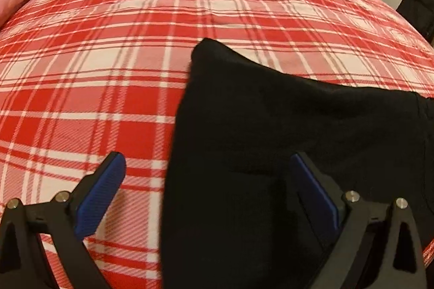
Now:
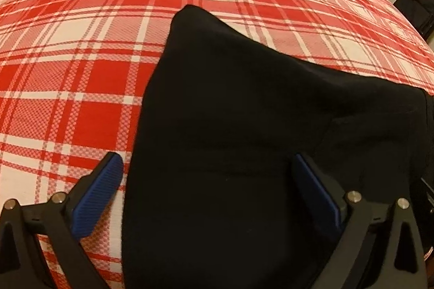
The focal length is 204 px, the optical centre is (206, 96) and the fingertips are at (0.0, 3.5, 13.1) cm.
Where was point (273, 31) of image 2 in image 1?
[279, 53]
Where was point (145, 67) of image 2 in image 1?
[172, 91]
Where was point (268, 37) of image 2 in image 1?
[274, 60]
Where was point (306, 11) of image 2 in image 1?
[308, 31]
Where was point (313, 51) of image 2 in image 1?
[315, 68]
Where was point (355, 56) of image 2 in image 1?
[354, 69]
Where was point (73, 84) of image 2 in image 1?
[110, 107]
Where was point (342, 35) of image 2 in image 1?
[342, 50]
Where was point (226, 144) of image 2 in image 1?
[244, 151]
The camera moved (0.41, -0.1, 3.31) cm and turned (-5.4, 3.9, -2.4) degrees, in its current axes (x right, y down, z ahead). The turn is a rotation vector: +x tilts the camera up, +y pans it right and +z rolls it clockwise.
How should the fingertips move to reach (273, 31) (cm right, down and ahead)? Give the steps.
Same point in image 1: (279, 53)
Lens distortion: small
Corrected for the turn = (279, 53) rotated by (5.4, -3.9, 2.4) degrees = (267, 37)
Disparity in x = 267 - 273 = -6 px, too small to triangulate
Depth by eye ≈ 21.4 cm
Right of the camera ≈ 7.6 cm
Down from the camera ≈ -7.5 cm
From the fingertips = (right, down, depth) - fingertips = (7.6, -7.5, 21.4) - (0.0, 3.5, 13.1) = (7.6, -11.0, 8.3) cm
Between the fingers? no
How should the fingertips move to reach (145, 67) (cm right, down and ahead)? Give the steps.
Same point in image 1: (172, 91)
Lens distortion: too large to triangulate
Depth by eye ≈ 15.8 cm
Right of the camera ≈ -4.9 cm
Down from the camera ≈ -2.4 cm
From the fingertips = (right, down, depth) - fingertips = (-4.9, -2.4, 15.8) - (0.0, 3.5, 13.1) = (-4.9, -5.9, 2.7) cm
Between the fingers? no
